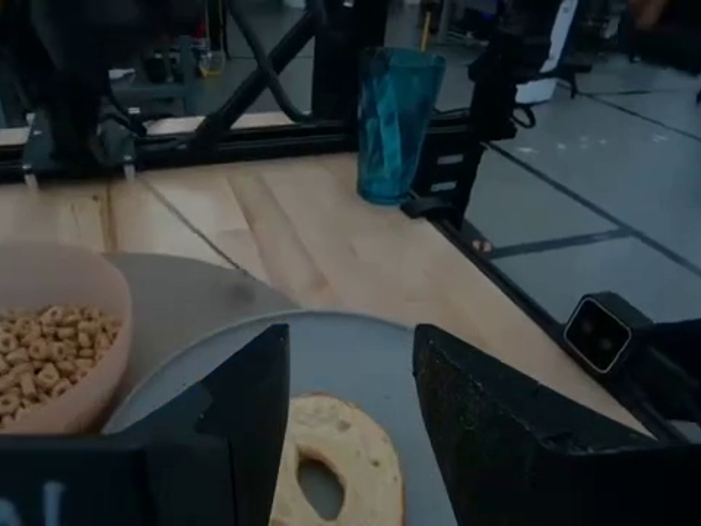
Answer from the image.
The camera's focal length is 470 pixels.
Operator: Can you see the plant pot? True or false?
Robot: False
Operator: Give a pixel on the bagel, and its distance along the optical axis in centimeters.
Robot: (336, 460), 26.4 cm
